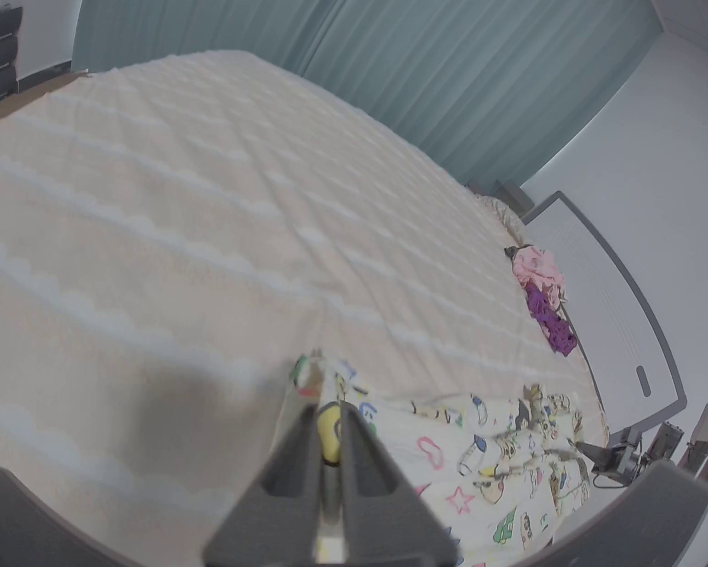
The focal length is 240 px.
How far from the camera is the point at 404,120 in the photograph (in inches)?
48.55

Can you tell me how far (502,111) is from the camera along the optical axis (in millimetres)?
1173

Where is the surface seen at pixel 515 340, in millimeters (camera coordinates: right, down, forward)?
(327, 115, 430)

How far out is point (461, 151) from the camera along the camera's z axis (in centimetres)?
139.6

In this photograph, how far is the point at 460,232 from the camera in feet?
1.969

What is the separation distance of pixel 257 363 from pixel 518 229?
1435mm

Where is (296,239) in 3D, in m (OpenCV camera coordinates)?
(-0.055, -0.042, 0.222)

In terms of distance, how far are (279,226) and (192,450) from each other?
7.58 inches

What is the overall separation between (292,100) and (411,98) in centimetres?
97.7

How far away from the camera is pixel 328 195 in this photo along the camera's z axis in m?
0.311

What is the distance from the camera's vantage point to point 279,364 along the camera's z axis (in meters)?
0.148

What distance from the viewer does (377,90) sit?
108.9 cm

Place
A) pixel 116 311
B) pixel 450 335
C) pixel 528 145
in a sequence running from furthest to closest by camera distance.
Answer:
pixel 528 145, pixel 450 335, pixel 116 311

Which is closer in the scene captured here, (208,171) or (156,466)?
(156,466)

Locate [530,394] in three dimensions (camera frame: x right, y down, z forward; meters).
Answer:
(0.302, 0.184, 0.334)

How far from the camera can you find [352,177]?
1.297 ft

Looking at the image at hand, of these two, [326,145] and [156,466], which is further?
[326,145]

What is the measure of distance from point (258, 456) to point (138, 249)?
0.157 meters

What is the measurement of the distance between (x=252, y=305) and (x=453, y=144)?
1666 millimetres

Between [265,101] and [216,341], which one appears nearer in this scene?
[216,341]

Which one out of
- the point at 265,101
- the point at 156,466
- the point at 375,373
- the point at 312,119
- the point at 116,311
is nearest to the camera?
the point at 156,466

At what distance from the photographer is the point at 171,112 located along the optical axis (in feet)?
0.735

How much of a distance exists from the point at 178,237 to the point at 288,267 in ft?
0.302
